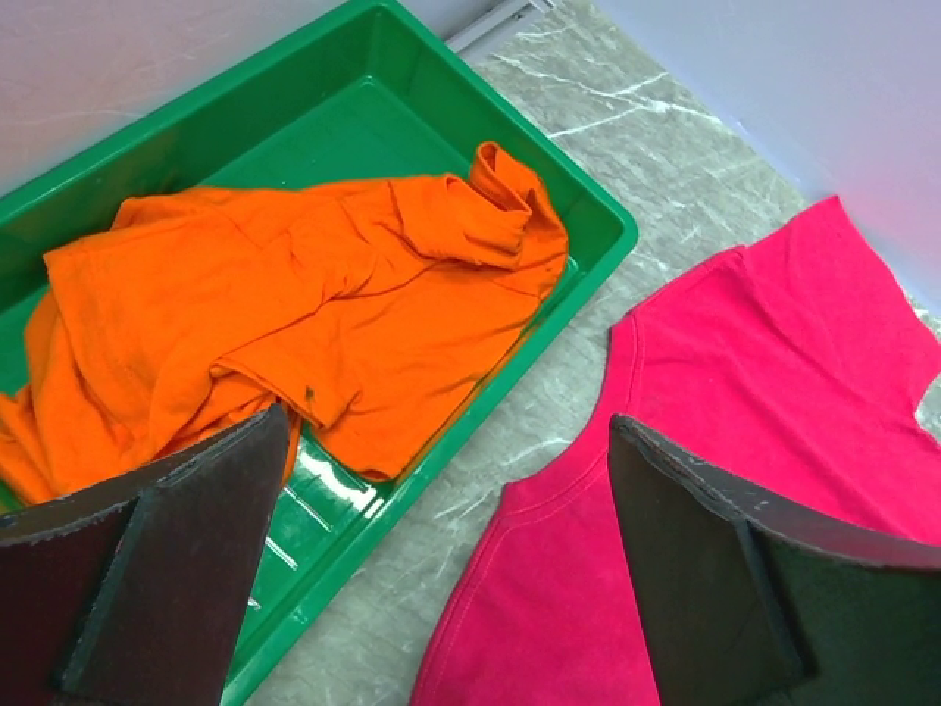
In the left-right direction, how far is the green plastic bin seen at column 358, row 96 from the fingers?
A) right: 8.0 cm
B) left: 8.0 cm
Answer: B)
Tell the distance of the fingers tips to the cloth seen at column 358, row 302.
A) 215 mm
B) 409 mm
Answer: A)
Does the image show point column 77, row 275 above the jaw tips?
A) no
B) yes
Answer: B)
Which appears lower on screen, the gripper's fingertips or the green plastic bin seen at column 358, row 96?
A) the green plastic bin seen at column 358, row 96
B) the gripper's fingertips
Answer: B)
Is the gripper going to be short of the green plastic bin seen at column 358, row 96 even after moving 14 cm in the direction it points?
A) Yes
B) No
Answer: A)
